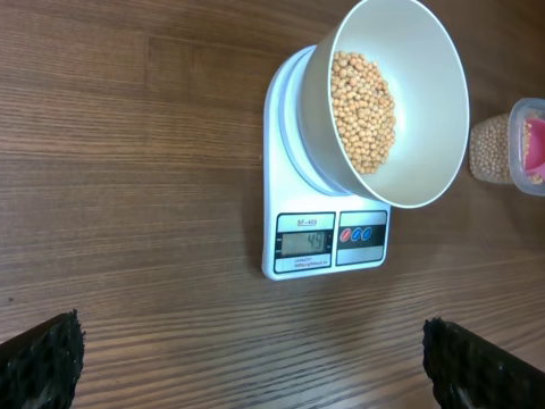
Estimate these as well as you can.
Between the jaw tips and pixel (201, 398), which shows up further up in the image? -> the jaw tips
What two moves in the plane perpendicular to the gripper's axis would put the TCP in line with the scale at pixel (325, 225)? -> 6.0cm right; 9.9cm down
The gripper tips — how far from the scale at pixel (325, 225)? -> 26.3cm
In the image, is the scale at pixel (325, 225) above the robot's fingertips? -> yes
